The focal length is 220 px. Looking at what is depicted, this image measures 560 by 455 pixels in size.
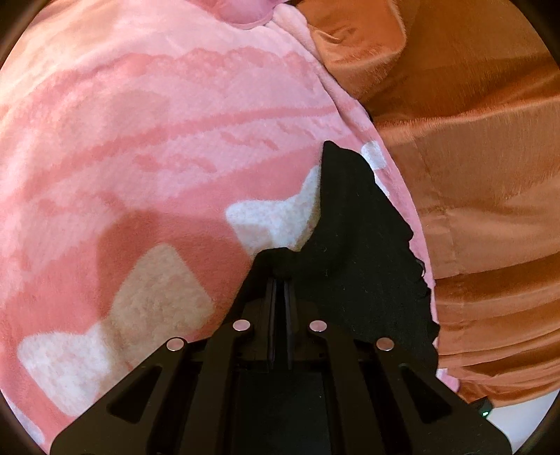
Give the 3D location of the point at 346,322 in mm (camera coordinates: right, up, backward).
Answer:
(53, -74, -152)

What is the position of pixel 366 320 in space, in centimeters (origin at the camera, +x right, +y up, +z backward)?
(7.8, -8.2, -16.8)

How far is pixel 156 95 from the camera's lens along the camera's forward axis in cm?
10.2

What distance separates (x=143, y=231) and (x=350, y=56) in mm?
303

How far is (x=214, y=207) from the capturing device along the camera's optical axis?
0.380 feet

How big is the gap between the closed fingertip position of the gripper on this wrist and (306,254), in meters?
0.028

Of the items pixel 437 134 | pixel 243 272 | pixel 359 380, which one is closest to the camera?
pixel 359 380

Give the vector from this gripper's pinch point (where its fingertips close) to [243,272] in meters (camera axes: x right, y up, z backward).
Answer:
(-0.021, 0.011, 0.013)

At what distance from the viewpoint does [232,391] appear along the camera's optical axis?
49mm

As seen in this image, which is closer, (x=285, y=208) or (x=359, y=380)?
(x=359, y=380)

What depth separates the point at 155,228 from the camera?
92 mm

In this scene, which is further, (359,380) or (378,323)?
(378,323)

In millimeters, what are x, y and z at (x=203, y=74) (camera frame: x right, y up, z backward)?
(-60, 122, -129)

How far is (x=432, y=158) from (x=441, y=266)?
21.7 centimetres

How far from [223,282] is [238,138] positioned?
96mm

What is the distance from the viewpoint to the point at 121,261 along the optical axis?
3.03 inches

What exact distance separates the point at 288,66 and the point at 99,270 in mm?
258

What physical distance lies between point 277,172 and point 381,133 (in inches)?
8.75

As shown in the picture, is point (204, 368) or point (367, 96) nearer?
point (204, 368)

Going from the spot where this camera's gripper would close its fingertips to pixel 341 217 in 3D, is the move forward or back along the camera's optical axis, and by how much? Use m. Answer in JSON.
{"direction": "forward", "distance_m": 0.038}

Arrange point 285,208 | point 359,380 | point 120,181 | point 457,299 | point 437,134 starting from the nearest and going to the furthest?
point 359,380
point 120,181
point 285,208
point 437,134
point 457,299

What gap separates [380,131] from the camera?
275 millimetres

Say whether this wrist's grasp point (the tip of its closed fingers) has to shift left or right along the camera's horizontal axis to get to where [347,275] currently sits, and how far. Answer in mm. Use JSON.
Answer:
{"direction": "right", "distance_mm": 55}

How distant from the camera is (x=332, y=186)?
0.182 m

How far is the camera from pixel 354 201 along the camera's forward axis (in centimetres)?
19.1

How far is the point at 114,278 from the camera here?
7.3cm

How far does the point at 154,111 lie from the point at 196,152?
41mm
